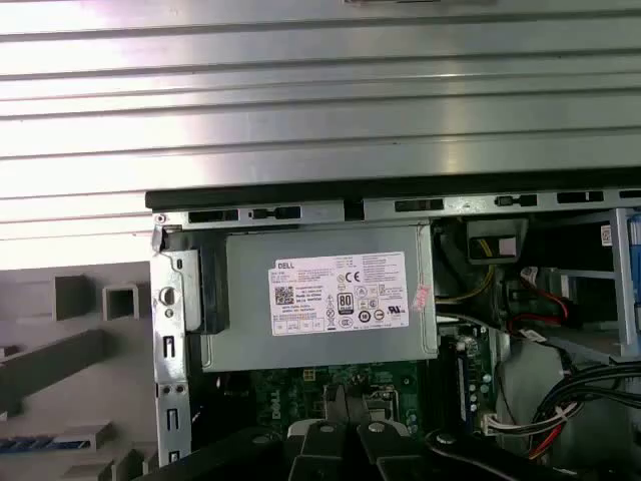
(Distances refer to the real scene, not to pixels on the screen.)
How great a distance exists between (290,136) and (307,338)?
0.746ft

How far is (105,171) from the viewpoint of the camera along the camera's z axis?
381 millimetres

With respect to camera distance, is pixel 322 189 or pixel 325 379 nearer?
pixel 322 189

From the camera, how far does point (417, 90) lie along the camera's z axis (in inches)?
15.33

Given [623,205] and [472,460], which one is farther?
[623,205]

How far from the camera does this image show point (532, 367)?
38.1cm

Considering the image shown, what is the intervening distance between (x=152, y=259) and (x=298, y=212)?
82 mm

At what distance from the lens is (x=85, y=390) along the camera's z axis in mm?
367

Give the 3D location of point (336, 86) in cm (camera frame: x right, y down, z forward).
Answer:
(1.7, -15.6, 38.8)

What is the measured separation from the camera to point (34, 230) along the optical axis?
378mm

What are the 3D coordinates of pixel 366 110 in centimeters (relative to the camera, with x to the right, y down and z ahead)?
(4.6, -13.2, 38.8)

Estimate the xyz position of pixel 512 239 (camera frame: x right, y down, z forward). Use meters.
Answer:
(0.112, -0.003, 0.230)

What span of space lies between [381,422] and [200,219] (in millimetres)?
141

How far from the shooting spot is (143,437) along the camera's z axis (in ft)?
1.21

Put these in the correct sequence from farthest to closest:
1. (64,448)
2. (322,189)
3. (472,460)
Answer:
(64,448) > (322,189) > (472,460)

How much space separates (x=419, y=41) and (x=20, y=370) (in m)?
0.43

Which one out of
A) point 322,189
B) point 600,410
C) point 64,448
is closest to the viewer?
point 322,189

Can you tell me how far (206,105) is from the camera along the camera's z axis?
385mm

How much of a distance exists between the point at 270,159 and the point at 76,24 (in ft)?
0.77

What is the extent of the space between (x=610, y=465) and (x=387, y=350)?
0.33m

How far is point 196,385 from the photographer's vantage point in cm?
21.8

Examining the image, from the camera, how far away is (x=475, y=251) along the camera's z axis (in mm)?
231

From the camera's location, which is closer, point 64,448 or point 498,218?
point 498,218
